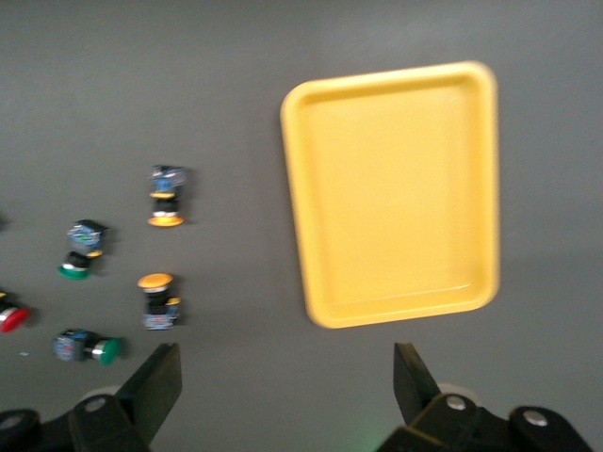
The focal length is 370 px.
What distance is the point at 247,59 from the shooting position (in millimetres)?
464

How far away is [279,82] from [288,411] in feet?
1.633

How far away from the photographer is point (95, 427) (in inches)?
3.69

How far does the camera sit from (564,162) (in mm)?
499

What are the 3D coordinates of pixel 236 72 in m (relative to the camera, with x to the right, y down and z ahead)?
(-0.087, -0.200, 0.467)

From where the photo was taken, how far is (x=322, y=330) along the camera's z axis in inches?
21.78

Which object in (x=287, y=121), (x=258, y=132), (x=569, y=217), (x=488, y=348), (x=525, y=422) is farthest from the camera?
(x=488, y=348)

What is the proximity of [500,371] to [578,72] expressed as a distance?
0.447 metres

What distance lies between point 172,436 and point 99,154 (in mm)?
458

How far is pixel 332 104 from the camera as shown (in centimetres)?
47.7

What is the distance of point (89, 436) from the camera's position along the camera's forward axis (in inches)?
3.46

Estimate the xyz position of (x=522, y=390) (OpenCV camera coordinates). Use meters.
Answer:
(0.352, 0.263, 0.583)

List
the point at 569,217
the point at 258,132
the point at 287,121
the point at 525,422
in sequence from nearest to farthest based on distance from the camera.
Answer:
the point at 525,422 → the point at 287,121 → the point at 258,132 → the point at 569,217

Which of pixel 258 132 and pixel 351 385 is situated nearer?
pixel 258 132

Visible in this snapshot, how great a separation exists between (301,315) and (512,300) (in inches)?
12.53

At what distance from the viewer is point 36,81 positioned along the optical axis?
46.7cm

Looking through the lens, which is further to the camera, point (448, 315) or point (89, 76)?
point (448, 315)

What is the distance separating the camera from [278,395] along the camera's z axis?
1.898 ft

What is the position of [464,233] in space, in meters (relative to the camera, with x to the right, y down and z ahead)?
(0.228, 0.008, 0.520)

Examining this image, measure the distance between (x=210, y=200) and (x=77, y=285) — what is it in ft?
0.783

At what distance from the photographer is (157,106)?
476mm

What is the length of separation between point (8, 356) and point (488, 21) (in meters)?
0.833

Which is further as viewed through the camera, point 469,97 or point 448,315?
point 448,315
